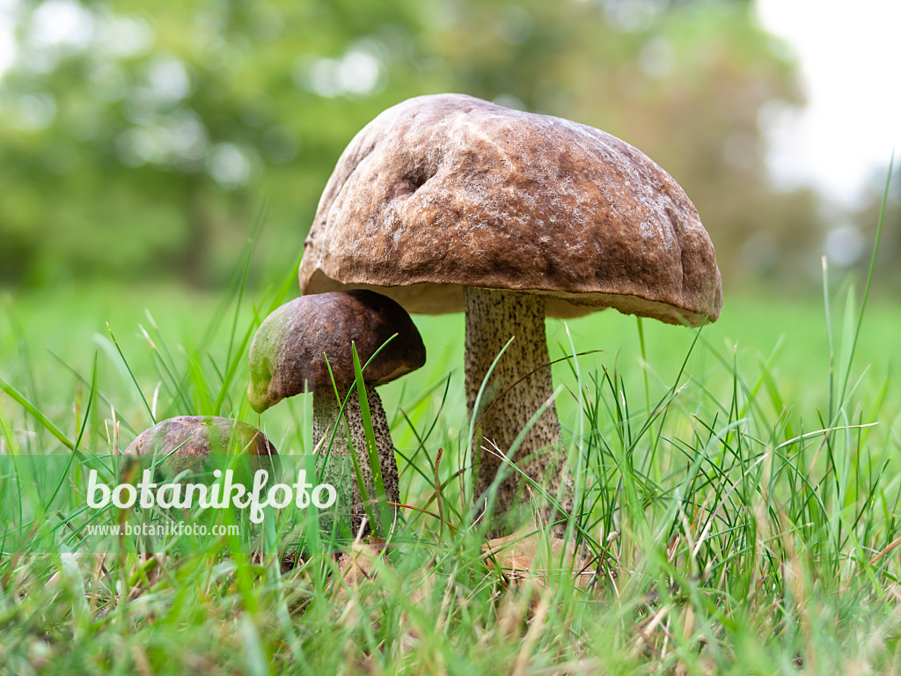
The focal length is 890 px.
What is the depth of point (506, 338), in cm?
29.6
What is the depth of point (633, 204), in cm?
24.7
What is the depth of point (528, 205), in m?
0.240
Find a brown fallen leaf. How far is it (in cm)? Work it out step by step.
Location: (536, 557)
Edge pixels: (482, 547), (593, 569)
Size in the image = √((593 − 482)² + (569 − 547)²) = 113 px
Physical size ≈ 3.2 cm
Depth = focal length × physical size ÷ size in the image = 890 × 3.2 ÷ 113 = 25.2 cm
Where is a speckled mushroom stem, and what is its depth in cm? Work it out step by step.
Location: (512, 392)
Edge pixels: (499, 291), (546, 517)
Size in the image = √((546 − 499)² + (517 − 291)²) = 231 px
Physical size ≈ 7.7 cm
Depth = focal length × physical size ÷ size in the image = 890 × 7.7 ÷ 231 = 29.7 cm
